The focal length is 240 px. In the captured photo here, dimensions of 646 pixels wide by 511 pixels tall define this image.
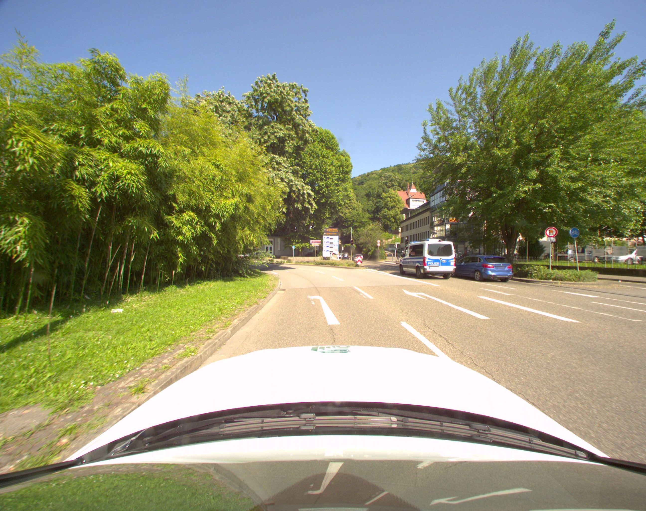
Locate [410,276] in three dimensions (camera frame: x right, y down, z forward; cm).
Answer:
(583, 152, 1690)

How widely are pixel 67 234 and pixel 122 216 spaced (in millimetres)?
2244

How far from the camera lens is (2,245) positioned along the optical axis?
4.06 m

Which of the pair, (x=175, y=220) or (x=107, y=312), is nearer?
(x=107, y=312)

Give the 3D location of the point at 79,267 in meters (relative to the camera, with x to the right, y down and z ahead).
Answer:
(-5.93, 0.31, 5.79)

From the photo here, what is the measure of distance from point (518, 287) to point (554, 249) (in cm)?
1578

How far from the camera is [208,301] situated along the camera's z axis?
22.4ft

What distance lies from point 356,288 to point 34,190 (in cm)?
943

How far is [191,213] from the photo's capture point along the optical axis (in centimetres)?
863

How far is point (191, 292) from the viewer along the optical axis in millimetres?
8454

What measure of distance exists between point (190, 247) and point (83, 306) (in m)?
3.86

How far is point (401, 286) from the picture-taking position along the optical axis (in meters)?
11.2

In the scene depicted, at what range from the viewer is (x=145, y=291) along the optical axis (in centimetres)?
811

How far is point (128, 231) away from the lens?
6.80m

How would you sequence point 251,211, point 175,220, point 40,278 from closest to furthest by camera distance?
point 40,278 < point 175,220 < point 251,211

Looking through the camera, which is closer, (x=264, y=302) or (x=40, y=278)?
(x=40, y=278)

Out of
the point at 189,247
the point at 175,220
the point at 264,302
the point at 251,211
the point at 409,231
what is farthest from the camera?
the point at 409,231

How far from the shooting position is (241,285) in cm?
1034

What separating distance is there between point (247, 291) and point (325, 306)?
3.28 metres

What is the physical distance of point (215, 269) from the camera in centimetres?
1269

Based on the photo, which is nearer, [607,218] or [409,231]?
[607,218]

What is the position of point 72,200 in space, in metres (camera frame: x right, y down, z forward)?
(-4.76, -0.98, 4.51)

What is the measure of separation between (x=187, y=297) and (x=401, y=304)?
21.4 feet
